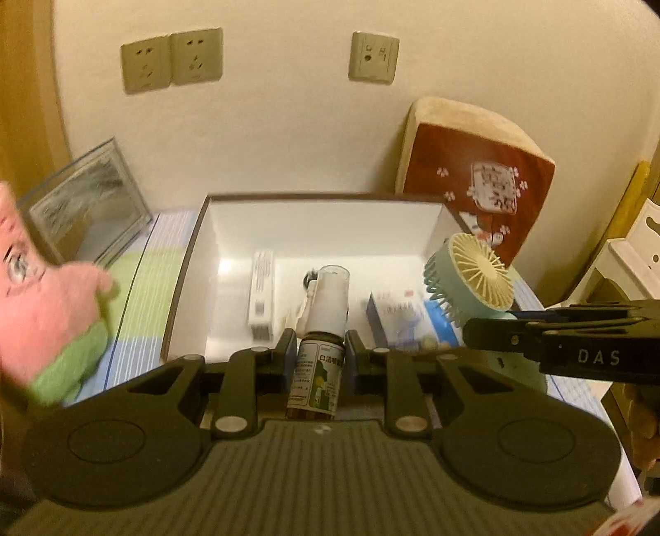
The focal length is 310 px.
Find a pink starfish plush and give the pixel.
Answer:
(37, 297)

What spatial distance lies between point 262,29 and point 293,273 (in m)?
0.389

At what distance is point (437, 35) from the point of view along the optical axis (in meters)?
0.421

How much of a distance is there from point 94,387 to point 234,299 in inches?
8.91

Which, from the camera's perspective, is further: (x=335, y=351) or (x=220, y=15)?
(x=220, y=15)

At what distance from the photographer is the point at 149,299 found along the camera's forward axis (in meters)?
0.388

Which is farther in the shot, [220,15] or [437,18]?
[437,18]

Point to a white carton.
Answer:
(262, 297)

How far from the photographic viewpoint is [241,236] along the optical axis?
0.431 m

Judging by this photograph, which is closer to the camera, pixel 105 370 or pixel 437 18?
pixel 105 370

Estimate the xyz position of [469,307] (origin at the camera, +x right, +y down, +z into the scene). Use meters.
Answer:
(0.087, 0.027, 0.165)

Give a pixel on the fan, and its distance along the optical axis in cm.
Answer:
(470, 276), 17.2 cm

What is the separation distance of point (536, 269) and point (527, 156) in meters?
0.904

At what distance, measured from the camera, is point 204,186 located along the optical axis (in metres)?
0.531

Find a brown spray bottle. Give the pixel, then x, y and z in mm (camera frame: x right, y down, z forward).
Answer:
[320,363], at (-1, 44, 127)

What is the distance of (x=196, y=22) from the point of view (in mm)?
338

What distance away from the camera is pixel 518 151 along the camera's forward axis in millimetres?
349

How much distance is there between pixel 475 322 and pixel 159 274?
0.427 meters

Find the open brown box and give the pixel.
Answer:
(194, 256)

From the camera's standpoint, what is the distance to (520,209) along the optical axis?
0.401 meters

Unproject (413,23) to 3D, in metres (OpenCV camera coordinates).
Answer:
(0.162, -0.418, 0.403)

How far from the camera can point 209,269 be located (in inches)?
15.21
